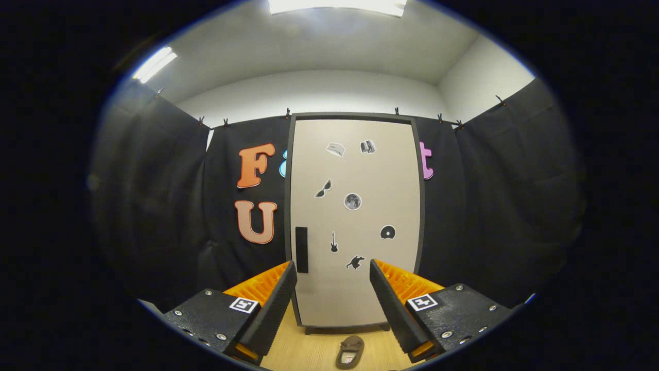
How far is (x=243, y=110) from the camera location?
55.27 inches

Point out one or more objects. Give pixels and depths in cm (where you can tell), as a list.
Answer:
- black vertical handle [301, 250]: 37.4 cm
- brown shoe [350, 351]
- tall shoe cabinet [355, 216]: 40.8 cm

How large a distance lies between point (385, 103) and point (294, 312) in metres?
1.893

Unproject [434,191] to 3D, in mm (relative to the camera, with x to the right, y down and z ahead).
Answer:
(642, -6, 947)

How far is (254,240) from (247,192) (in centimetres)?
33.9

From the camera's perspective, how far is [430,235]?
35.71 inches

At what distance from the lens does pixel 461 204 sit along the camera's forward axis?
3.001 ft

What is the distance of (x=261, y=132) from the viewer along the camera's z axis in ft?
3.406

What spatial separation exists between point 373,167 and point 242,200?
84.7cm

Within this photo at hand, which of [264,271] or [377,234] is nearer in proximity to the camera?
[377,234]

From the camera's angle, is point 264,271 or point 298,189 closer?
point 298,189

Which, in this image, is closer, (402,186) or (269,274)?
(269,274)

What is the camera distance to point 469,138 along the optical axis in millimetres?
906

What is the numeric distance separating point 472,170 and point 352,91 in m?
1.402

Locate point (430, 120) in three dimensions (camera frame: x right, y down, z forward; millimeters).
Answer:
(733, -624, 1025)

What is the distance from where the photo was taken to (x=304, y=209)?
16.09 inches

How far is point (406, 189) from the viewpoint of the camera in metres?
0.415

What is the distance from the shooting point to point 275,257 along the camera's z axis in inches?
34.31
